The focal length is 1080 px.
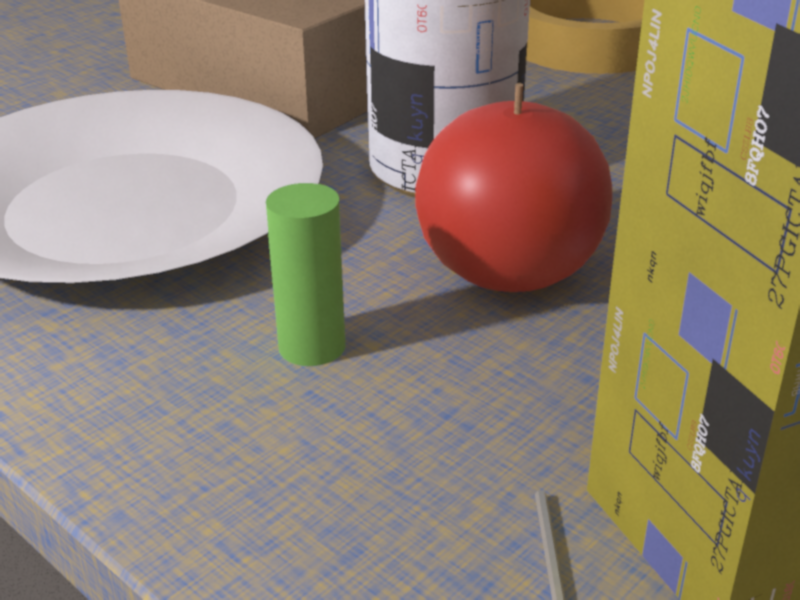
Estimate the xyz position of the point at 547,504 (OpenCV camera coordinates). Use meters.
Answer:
(0.041, 0.057, 0.303)

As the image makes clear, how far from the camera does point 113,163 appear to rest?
18.78 inches

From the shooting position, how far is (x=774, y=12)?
19.6cm

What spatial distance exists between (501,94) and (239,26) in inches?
5.46

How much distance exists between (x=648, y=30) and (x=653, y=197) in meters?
0.037

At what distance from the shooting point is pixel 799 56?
0.632ft

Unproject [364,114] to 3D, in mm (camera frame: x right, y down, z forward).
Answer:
(-17, -90, 528)

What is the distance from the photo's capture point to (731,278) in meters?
0.225

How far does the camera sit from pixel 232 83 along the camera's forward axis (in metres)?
0.518

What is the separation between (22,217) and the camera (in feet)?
1.435

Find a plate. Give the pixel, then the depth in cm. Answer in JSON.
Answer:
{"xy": [140, 181], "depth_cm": 46.3}

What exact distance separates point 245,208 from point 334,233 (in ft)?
0.351

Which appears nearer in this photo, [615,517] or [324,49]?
[615,517]

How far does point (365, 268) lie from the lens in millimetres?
411

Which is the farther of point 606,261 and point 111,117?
point 111,117

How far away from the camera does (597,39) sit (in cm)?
55.8

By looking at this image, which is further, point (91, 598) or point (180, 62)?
point (180, 62)

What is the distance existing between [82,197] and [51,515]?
0.181 meters
